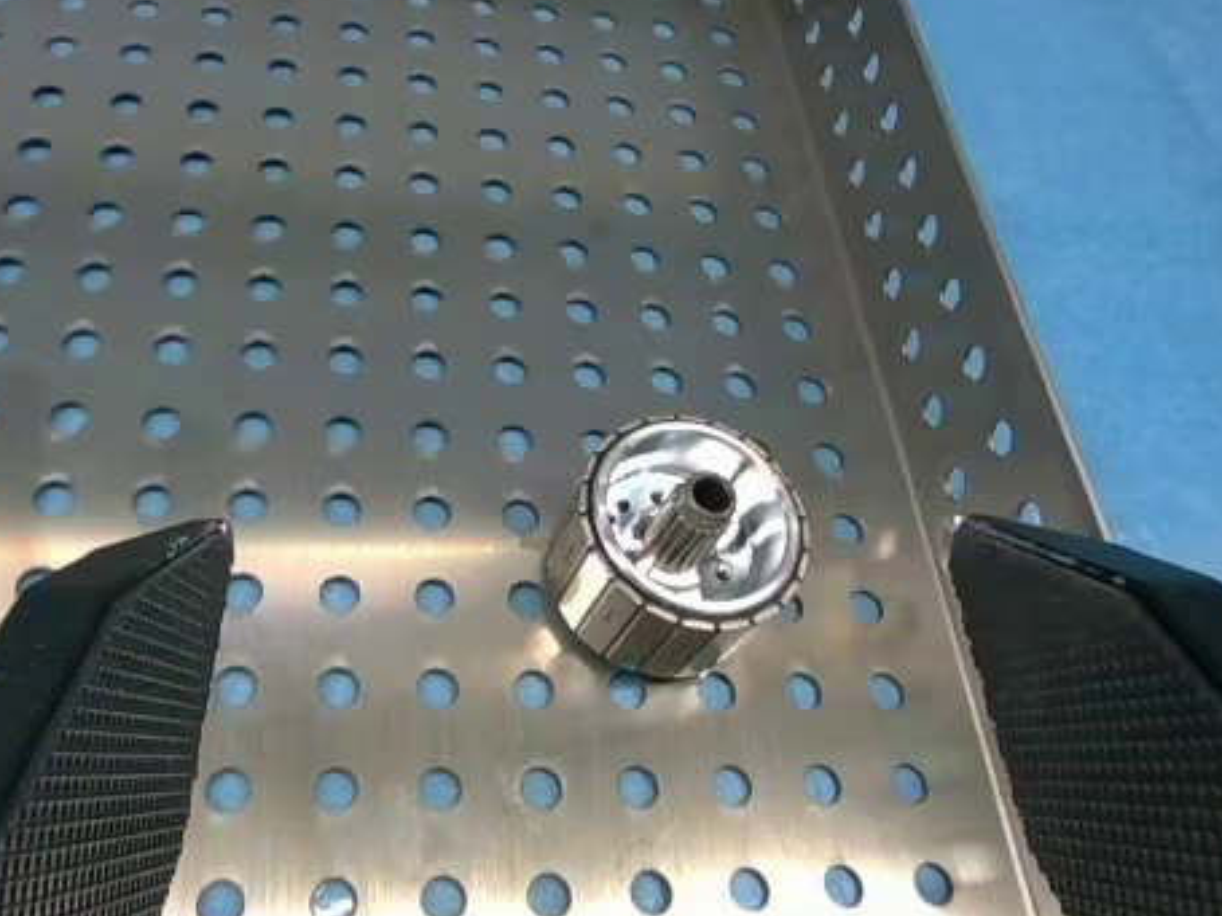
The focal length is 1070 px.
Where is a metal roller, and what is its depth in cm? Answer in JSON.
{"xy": [675, 546], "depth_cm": 18.1}
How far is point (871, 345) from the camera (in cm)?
25.9
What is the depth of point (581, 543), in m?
0.187
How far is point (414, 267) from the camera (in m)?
0.240
